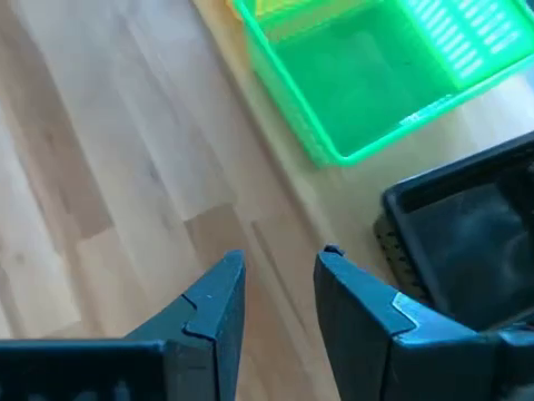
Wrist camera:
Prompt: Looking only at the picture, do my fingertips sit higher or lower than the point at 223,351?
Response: In the picture, the fingertips appear higher than the point at 223,351.

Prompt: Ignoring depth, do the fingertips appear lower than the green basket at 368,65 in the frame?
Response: Yes.

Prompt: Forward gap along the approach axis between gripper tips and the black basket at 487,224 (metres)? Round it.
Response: The black basket at 487,224: 0.13 metres.

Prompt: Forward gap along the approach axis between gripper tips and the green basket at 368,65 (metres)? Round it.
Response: The green basket at 368,65: 0.18 metres.

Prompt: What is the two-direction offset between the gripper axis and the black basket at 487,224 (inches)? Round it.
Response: Aligning the claw with the black basket at 487,224 in the gripper's own frame takes 6 inches to the right and 2 inches down.

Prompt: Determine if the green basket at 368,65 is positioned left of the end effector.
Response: no

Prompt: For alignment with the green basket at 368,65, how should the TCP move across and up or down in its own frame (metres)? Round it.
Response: Move the gripper 0.07 metres to the right and 0.06 metres up.

